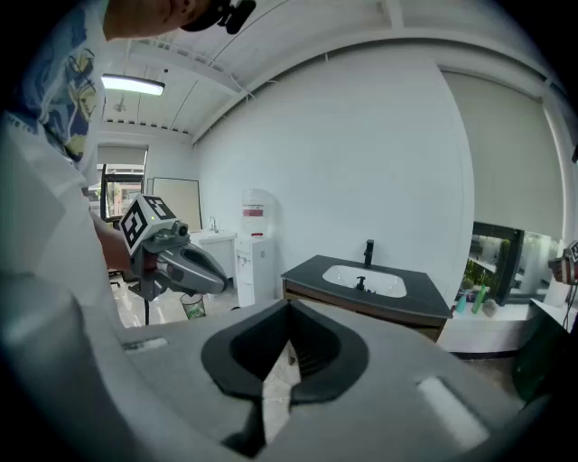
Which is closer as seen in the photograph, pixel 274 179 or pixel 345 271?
pixel 345 271

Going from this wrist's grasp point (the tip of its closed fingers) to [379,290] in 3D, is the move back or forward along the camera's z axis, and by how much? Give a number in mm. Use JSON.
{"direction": "forward", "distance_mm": 571}

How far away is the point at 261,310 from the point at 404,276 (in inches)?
34.29

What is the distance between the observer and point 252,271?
1086mm

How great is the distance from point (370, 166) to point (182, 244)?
1011 millimetres

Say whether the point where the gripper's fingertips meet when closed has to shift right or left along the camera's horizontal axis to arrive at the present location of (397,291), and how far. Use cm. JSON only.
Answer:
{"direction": "right", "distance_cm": 56.0}

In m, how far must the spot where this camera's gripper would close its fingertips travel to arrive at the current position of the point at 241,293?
1.34

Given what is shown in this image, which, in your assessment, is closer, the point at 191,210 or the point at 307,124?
the point at 307,124

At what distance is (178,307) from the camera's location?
121.4 cm

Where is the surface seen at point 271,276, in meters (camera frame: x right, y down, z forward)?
(-0.179, 0.439, 1.281)

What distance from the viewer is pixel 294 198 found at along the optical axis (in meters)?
1.12

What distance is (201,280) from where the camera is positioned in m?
0.17

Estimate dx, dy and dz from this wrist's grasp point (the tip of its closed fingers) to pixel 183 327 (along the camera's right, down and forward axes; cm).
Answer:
(-5.1, -0.1, -5.3)

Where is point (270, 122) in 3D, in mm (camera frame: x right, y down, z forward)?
(-199, -1127, 1174)

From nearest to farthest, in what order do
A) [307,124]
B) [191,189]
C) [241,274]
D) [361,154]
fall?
1. [361,154]
2. [307,124]
3. [241,274]
4. [191,189]

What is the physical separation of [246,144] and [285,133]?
59.4cm

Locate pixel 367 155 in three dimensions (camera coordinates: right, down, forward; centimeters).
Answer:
(51.1, -50.3, 76.2)

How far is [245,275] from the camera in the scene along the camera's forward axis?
1150mm

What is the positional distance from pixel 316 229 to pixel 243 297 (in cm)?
95.8

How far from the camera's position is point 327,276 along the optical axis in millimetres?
722

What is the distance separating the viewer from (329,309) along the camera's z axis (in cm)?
8.7

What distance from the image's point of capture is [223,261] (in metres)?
1.56

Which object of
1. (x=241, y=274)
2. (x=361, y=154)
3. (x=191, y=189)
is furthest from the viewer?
(x=191, y=189)

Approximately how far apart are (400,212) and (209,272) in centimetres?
96.4

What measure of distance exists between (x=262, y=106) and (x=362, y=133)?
3.959 feet

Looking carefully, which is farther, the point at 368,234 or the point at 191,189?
the point at 191,189

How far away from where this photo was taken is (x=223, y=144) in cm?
170.2
